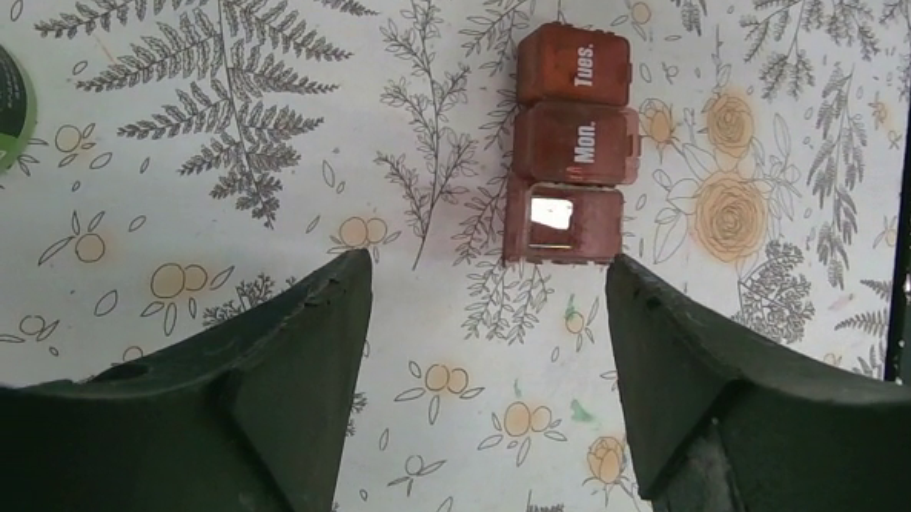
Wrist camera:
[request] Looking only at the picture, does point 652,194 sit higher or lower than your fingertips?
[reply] Higher
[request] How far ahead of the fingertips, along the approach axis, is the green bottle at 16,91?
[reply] 43 mm
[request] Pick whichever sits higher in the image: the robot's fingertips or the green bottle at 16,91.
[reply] The green bottle at 16,91
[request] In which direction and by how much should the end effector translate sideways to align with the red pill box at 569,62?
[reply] 28 mm to the right
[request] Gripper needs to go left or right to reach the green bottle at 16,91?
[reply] Left
